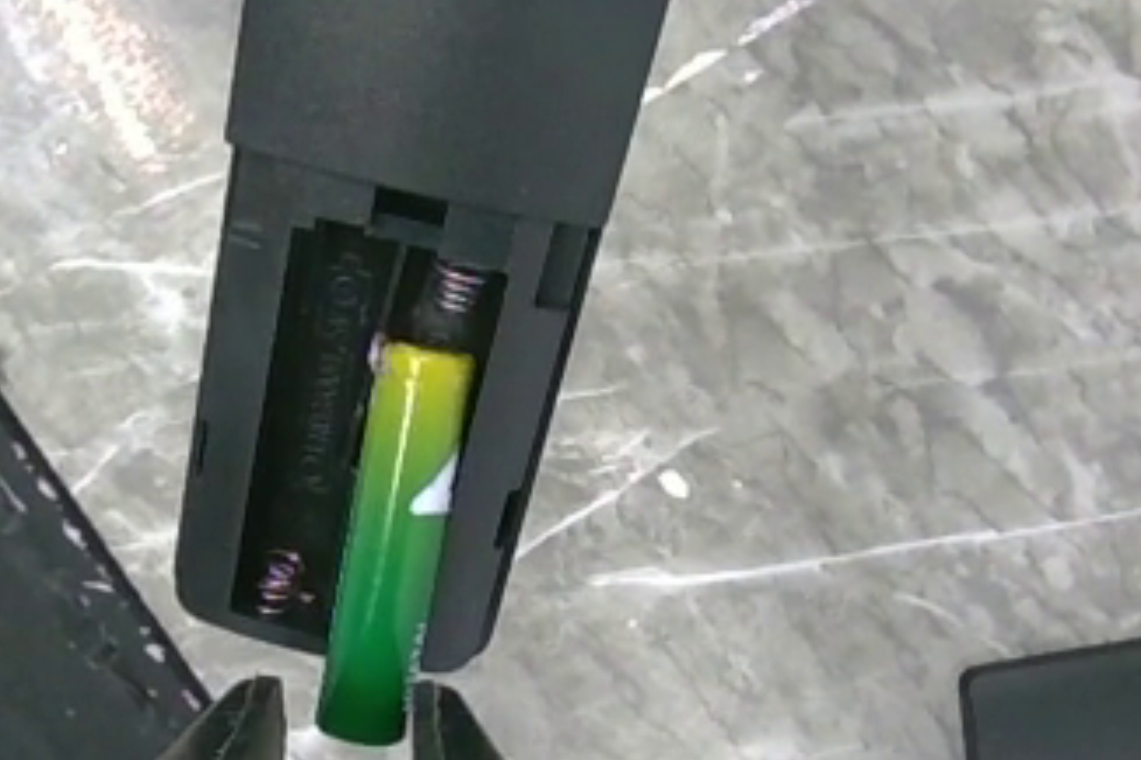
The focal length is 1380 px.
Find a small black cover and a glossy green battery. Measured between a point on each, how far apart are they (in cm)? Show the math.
Small black cover: pixel (1069, 719), depth ≈ 34.8 cm
Glossy green battery: pixel (414, 422), depth ≈ 14.1 cm
Offset in the image plane ≈ 18.0 cm
Depth offset = 34.8 − 14.1 = 20.7 cm
Total distance = √(offset in the image plane² + depth offset²) = √(18.0² + 20.7²) = 27.4 cm
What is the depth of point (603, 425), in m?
0.34
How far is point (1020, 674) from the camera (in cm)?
34.6
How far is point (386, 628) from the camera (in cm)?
14.7
